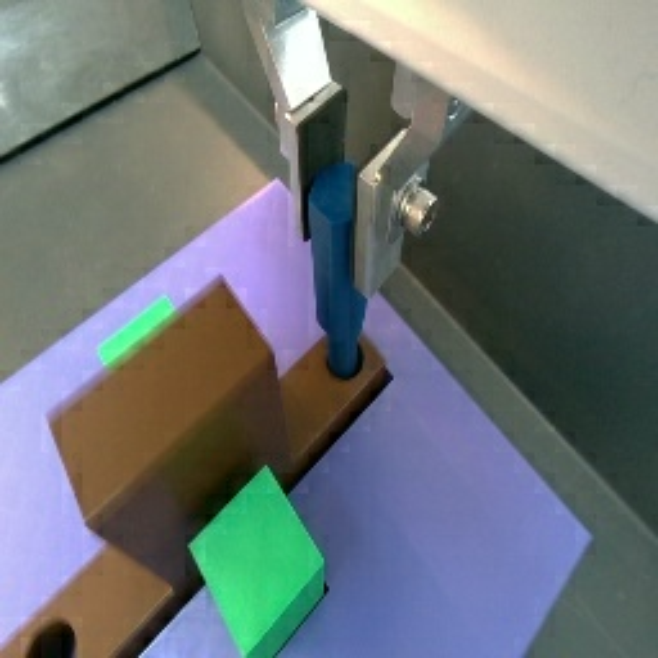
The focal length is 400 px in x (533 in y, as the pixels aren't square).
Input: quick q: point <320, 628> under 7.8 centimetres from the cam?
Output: nope
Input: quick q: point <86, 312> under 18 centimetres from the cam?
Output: nope
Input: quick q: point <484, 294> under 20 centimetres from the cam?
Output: nope
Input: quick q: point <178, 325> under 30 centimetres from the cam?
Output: yep
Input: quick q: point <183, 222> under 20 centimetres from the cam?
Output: nope
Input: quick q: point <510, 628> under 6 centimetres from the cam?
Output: nope
